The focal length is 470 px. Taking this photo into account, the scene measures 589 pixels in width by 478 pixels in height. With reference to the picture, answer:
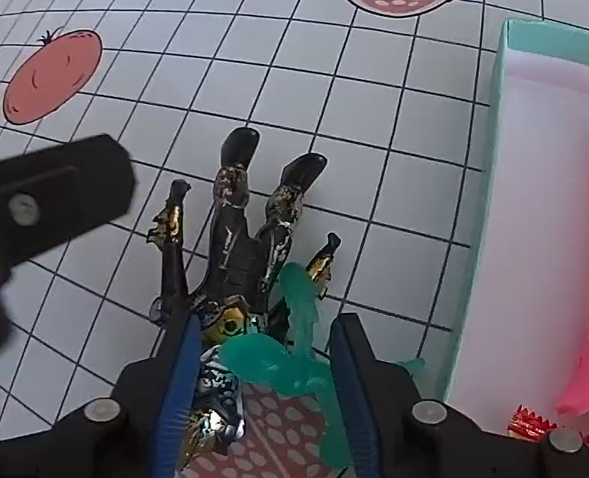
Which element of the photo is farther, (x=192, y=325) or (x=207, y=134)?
(x=207, y=134)

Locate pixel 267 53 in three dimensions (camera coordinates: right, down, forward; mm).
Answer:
(-11, -82, 196)

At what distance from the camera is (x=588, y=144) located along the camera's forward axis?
0.148m

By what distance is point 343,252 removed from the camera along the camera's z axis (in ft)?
0.524

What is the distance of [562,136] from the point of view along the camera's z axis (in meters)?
0.152

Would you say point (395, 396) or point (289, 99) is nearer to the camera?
point (395, 396)

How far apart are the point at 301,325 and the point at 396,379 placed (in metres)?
0.046

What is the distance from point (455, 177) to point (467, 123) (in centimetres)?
2.4

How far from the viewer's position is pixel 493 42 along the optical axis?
0.576 ft

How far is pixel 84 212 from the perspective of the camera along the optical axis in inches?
3.16

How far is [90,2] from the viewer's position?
0.242 metres

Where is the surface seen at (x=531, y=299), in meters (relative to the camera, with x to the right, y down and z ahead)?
(0.078, 0.021, 0.138)

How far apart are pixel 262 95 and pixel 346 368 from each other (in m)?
0.130

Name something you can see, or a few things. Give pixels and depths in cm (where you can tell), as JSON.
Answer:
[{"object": "red wrapper", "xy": [539, 429]}, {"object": "tablecloth", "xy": [328, 93], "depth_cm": 18.2}, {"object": "mint-rimmed tray", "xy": [501, 154]}]

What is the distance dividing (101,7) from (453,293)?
0.244 metres

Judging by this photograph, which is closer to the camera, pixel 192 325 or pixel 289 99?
pixel 192 325

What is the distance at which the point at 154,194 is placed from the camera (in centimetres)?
18.3

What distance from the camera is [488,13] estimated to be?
0.593 ft
